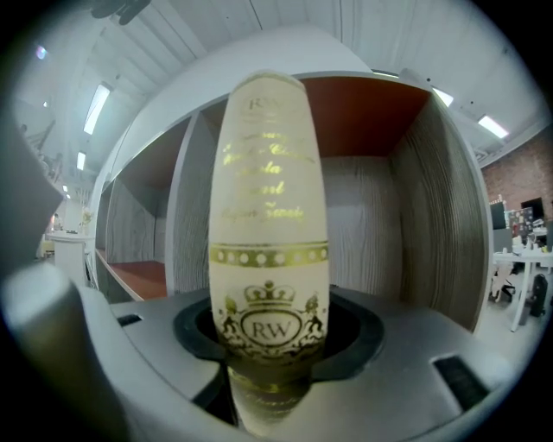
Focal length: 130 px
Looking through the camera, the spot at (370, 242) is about 6.5 in away.
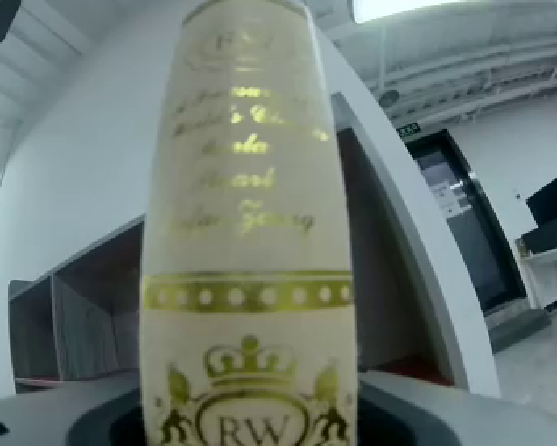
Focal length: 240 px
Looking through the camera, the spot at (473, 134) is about 115.2 in away.
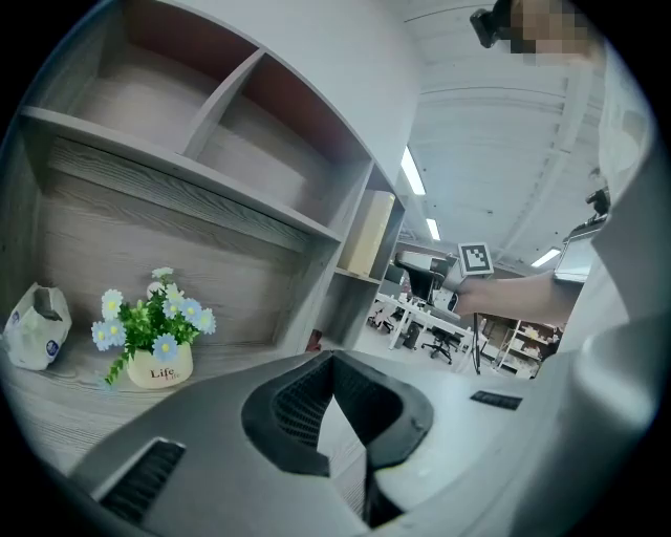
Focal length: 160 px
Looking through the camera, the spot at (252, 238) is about 12.8 in away.
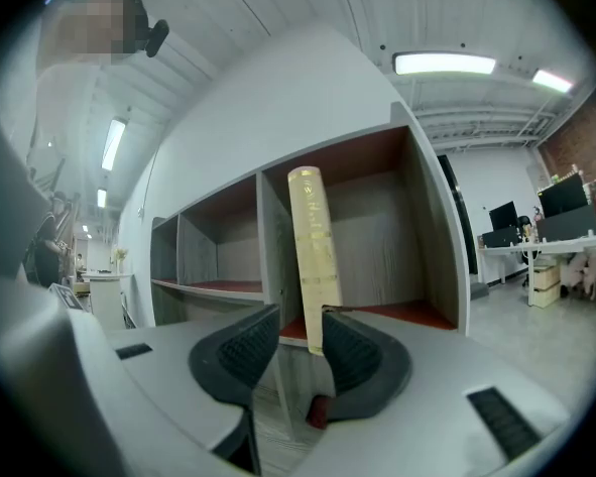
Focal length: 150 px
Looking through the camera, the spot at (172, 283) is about 14.8 in away.
